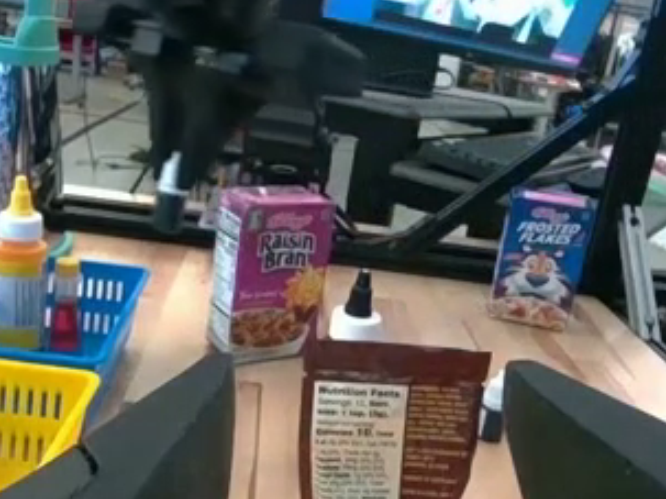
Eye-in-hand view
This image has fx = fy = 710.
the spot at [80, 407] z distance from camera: 0.338 m.
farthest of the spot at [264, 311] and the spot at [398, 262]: The spot at [398, 262].
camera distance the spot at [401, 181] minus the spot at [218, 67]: 0.798 m.
